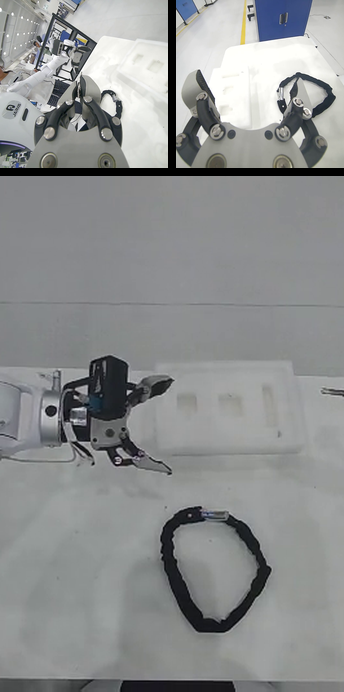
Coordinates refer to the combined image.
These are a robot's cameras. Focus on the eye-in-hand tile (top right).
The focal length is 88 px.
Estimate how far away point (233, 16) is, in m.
2.881
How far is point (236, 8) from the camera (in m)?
3.410
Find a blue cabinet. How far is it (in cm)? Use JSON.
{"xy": [282, 11], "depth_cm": 95.9}
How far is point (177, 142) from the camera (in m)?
0.060
